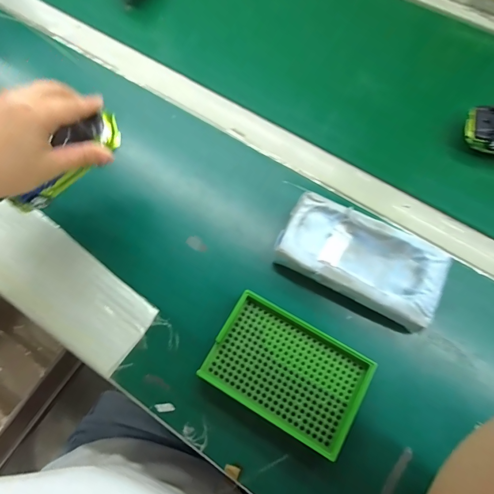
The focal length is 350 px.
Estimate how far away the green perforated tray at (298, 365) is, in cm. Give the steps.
Edges: (217, 335), (355, 416)
Real size ≈ 15.2 cm
Size in the image = √((355 − 217)² + (416 − 335)²) = 160 px
Depth = focal length × real size ÷ size in the image = 350 × 15.2 ÷ 160 = 33.2 cm
